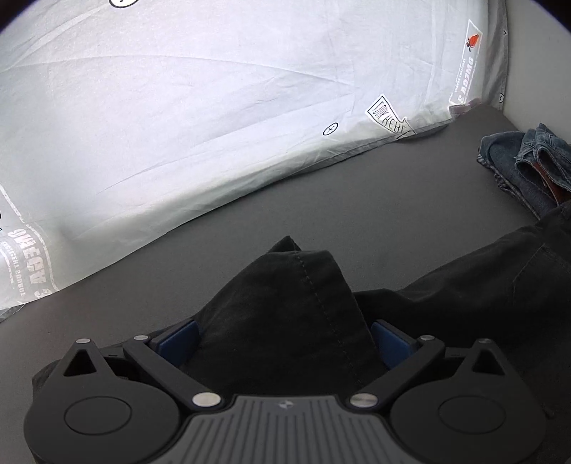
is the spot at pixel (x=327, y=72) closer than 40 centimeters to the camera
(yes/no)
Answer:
yes
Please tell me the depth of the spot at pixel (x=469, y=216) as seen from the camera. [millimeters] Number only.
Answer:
259
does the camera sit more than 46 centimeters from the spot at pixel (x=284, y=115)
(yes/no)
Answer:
no
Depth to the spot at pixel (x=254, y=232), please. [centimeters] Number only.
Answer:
27.8
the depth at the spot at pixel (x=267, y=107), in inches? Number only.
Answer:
10.2
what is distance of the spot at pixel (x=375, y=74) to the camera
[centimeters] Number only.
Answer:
28.3
